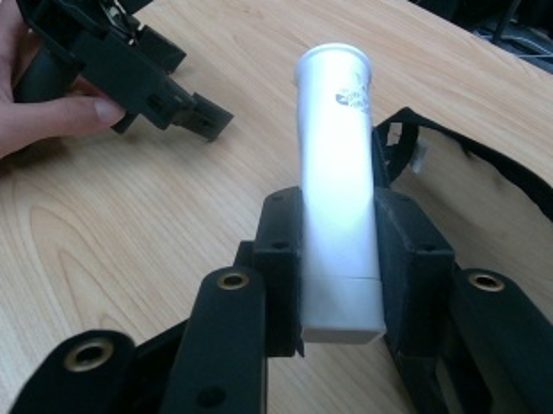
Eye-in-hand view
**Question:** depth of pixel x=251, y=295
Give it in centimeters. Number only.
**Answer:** 6.8

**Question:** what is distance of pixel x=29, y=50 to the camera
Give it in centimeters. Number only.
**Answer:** 24.4

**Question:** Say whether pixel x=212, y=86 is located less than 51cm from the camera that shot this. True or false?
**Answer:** True

